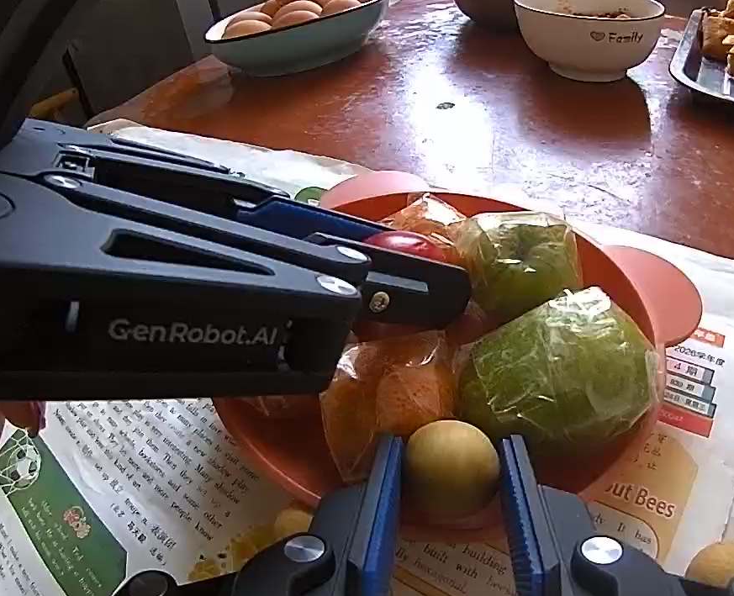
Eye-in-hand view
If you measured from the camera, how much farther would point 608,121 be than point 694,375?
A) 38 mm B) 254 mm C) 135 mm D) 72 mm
C)
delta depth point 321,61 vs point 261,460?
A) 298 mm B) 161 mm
A)
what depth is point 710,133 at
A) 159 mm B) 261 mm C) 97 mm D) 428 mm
B)
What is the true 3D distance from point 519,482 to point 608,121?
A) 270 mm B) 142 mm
A)
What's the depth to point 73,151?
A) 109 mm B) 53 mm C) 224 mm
A)
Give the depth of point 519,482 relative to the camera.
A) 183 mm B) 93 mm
B)
